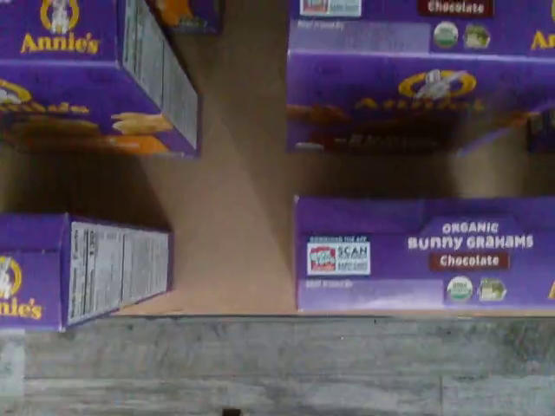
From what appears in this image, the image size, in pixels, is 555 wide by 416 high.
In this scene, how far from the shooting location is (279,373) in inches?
18.52

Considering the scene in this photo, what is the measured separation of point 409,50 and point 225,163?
0.22m

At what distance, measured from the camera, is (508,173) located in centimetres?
41.1

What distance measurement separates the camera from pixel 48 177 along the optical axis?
1.339 feet

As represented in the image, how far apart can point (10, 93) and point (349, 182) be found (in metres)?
0.24

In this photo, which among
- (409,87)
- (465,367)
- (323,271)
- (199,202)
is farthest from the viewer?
(465,367)

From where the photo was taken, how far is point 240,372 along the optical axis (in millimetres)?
470

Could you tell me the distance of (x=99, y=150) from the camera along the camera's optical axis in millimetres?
378

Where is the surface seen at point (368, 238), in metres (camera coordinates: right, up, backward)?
(0.033, -0.008, -0.204)

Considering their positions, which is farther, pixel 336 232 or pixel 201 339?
pixel 201 339

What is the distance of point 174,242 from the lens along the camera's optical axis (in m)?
0.41

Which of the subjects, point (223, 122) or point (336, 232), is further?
point (223, 122)

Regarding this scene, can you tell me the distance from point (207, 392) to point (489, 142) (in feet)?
1.05

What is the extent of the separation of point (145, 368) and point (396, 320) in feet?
0.76

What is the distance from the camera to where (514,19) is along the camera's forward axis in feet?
0.69

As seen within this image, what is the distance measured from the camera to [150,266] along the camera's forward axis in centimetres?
33.6

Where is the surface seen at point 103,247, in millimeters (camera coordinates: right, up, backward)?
(-86, -14, -250)

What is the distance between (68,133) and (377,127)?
0.19m

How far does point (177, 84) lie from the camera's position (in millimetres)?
322

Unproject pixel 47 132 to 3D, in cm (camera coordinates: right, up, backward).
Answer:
(-14.5, 5.2, -32.0)

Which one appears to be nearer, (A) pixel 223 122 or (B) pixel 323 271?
(B) pixel 323 271

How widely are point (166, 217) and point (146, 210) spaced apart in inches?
0.68

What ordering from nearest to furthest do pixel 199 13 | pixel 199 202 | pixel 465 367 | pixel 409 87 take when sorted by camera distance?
pixel 409 87 < pixel 199 13 < pixel 199 202 < pixel 465 367
